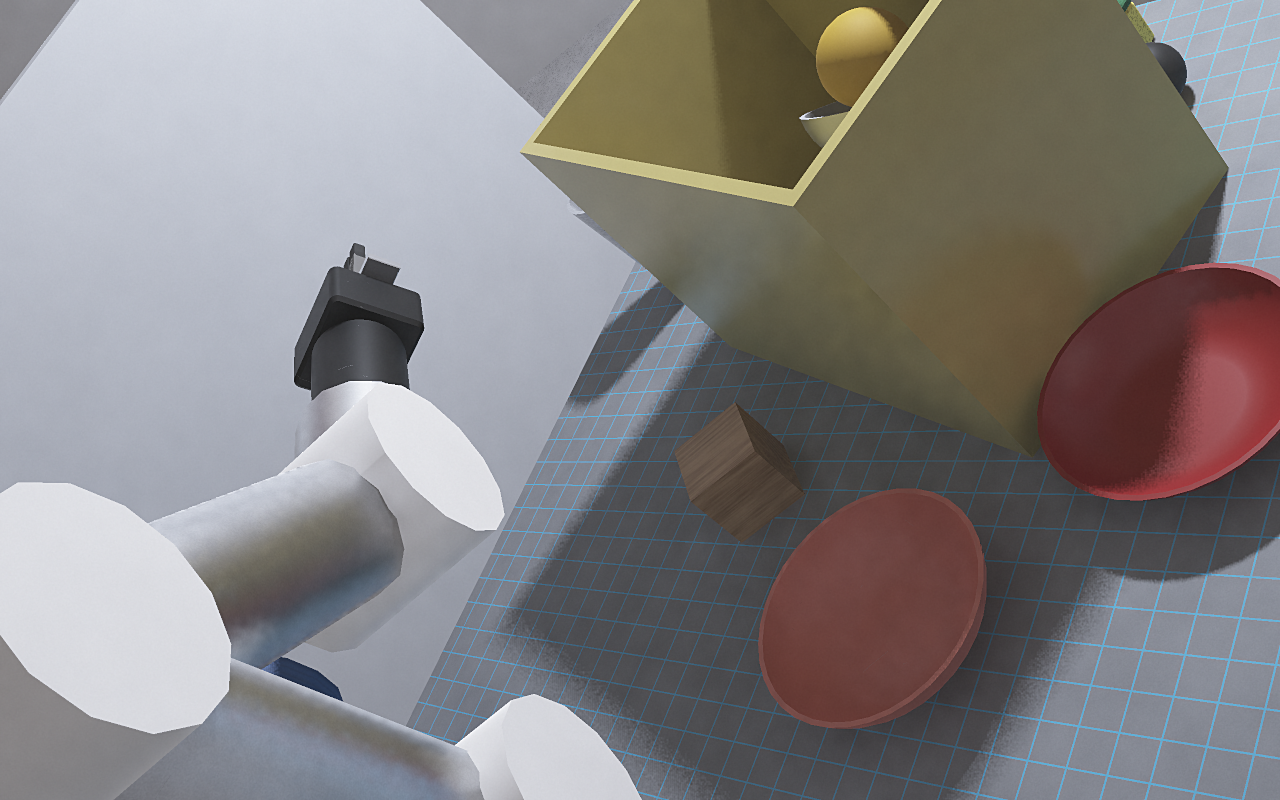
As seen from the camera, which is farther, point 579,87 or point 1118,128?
point 579,87

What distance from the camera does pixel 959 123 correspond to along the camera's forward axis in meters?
0.674

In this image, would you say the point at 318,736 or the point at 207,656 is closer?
the point at 207,656

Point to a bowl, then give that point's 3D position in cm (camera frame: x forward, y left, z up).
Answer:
(1167, 384), at (71.5, -27.1, 0.8)

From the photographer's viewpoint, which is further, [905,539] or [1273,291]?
[905,539]

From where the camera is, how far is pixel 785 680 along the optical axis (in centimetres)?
74.5

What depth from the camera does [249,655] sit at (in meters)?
0.514

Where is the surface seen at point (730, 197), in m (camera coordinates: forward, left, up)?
(0.686, -0.045, 0.100)

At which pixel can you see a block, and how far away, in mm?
(738, 473), 842 mm

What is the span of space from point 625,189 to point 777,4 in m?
0.223

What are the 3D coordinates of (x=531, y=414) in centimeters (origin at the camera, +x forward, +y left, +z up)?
(133.0, 10.4, -1.4)

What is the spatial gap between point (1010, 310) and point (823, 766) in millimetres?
257

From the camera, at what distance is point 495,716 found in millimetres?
569

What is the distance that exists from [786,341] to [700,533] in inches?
5.43

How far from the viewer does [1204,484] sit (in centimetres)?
63.7

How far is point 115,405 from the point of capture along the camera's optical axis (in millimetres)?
1073

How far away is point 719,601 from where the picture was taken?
2.817ft

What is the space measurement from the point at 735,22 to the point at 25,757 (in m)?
0.694

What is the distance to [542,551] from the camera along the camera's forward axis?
1.020 m
